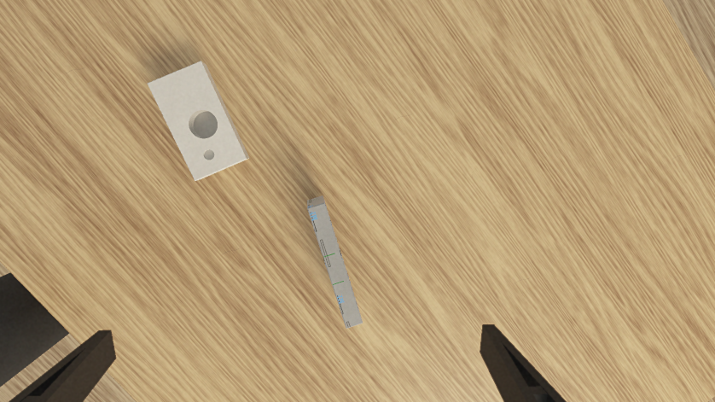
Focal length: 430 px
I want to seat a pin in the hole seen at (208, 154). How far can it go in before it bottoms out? 0.3 cm.
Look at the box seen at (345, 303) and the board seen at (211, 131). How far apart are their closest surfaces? 6.1 cm.
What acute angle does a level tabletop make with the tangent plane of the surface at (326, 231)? 0 deg.
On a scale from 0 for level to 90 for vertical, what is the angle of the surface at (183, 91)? 0 deg.
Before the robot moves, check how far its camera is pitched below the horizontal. 80 deg.
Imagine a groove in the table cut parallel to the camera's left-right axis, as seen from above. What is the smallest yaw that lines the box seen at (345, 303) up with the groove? 73 deg.
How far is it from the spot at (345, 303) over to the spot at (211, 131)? 18.1 cm.
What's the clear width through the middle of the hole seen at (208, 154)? 0.9 cm.
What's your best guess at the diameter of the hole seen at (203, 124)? 2.3 cm.
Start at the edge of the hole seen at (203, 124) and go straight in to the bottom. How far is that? 1.5 cm.
